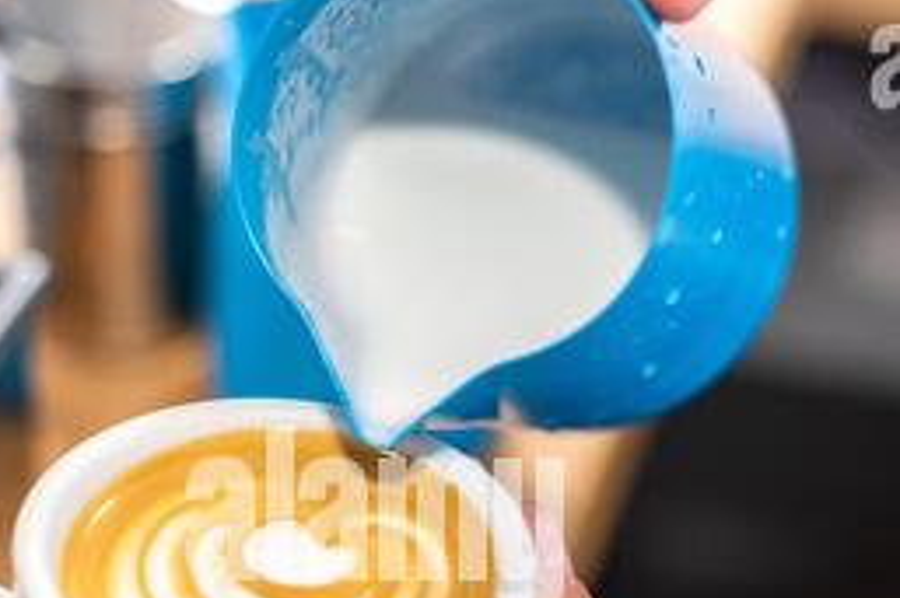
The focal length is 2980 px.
Looking at this photo, what's the depth of the coffee crema at 281,561?

approx. 59.3 cm

